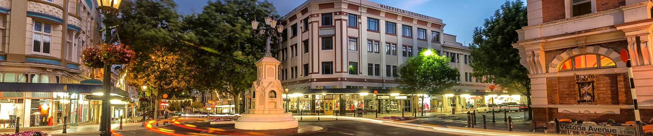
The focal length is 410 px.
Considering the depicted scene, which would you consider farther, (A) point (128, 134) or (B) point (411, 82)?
(B) point (411, 82)

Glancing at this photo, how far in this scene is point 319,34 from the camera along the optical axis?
147ft

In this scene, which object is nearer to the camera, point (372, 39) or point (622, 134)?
point (622, 134)

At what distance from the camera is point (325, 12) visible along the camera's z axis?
44312mm

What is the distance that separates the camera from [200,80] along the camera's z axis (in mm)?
37688

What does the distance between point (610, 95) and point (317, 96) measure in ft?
107

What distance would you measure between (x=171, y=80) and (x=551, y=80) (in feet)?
95.1

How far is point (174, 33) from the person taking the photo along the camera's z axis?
113ft

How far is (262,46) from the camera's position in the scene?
40.9 metres

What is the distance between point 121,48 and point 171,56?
25.9 meters

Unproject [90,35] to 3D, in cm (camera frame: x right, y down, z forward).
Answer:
(-1882, -257, 3278)

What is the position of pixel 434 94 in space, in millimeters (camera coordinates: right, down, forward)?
(11244, 2744, 42719)

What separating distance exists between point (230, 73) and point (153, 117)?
9.25 m

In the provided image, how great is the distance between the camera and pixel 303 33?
154ft

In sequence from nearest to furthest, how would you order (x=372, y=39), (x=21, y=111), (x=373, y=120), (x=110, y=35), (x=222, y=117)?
(x=110, y=35)
(x=21, y=111)
(x=373, y=120)
(x=222, y=117)
(x=372, y=39)

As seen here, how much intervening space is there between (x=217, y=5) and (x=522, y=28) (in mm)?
27896

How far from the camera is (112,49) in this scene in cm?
961

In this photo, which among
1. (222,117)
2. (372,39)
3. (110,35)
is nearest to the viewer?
(110,35)

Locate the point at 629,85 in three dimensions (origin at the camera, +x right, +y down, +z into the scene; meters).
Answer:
(11.51, 0.67, 15.58)

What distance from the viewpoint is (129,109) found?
57594 millimetres

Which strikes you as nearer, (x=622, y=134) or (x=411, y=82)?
(x=622, y=134)

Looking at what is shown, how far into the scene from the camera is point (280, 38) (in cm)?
5166

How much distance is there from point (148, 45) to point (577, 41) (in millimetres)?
29968
